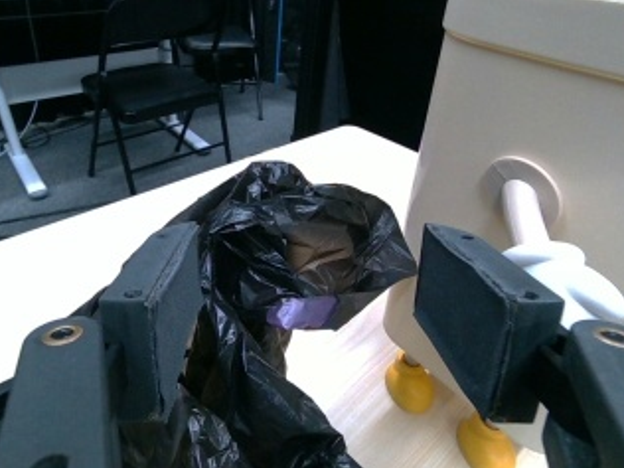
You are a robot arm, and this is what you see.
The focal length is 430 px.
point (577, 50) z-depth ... 17 cm
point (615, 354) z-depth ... 6 cm
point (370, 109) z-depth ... 175 cm
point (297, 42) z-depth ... 264 cm
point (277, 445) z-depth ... 16 cm
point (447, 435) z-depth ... 34 cm
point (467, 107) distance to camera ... 20 cm
